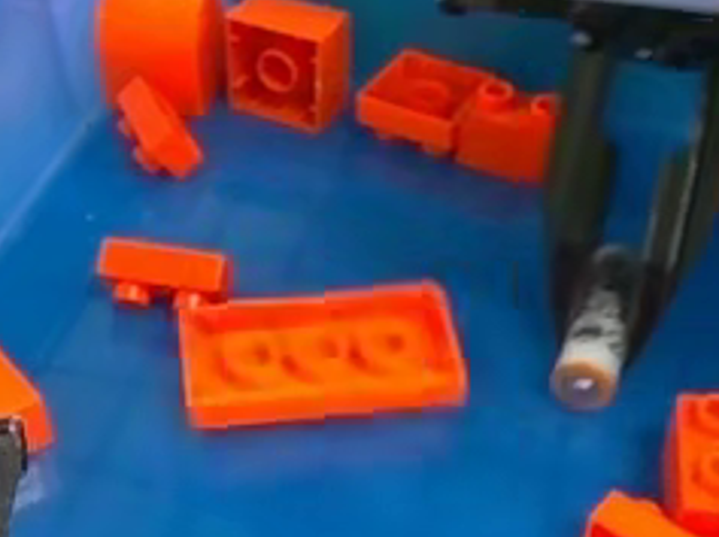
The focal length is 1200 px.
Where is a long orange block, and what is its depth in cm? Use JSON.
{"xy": [368, 350], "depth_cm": 26.9}
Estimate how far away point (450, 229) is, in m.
0.315
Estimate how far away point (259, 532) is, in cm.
24.8
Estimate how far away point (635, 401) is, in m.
0.267
